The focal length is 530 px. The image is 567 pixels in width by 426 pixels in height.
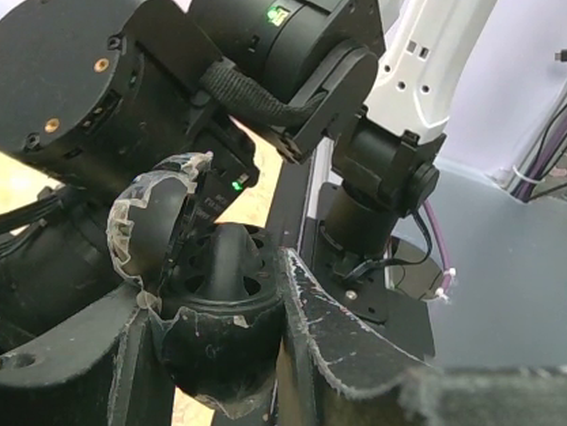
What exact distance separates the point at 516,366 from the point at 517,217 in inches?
11.57

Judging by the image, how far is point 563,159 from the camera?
0.76 metres

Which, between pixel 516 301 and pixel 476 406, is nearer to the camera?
pixel 476 406

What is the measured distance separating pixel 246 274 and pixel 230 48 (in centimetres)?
13.0

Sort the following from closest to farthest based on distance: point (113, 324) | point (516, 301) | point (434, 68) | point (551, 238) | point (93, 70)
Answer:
point (113, 324) < point (93, 70) < point (434, 68) < point (516, 301) < point (551, 238)

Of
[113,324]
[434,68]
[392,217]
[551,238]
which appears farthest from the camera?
[551,238]

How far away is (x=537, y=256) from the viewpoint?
64.1 centimetres

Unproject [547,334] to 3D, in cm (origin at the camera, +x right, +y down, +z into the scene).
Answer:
(25.1, 11.4, 52.3)

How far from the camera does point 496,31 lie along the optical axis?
0.67 meters

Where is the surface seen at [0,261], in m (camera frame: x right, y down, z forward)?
(-0.099, 0.017, 0.182)

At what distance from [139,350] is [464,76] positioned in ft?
2.33

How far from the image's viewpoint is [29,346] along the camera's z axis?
0.263ft

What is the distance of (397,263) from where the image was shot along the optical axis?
514 mm

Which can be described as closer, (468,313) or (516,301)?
(468,313)

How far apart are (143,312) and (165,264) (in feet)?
0.04

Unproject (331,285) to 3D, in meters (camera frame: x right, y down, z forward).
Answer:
(0.041, 0.062, 0.468)

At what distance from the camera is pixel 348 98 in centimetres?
22.0

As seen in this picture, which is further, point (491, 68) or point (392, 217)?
point (491, 68)

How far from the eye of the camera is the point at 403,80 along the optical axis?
0.40 meters

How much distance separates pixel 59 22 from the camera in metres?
0.15

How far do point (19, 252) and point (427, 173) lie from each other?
1.095 feet

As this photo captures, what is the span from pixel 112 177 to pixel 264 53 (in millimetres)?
82

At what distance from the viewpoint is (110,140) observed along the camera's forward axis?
6.02 inches
